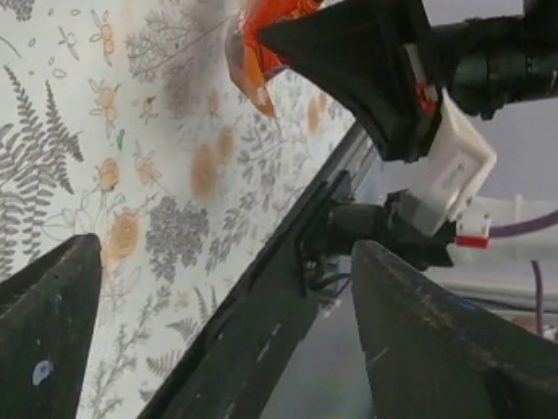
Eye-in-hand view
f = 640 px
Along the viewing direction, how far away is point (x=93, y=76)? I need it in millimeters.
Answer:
339
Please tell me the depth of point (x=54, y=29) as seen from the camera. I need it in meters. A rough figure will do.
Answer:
0.31
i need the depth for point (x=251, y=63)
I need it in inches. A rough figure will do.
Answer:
16
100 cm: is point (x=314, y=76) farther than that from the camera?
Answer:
no
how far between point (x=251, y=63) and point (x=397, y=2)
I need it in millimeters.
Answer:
98
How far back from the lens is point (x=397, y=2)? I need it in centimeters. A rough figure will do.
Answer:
39
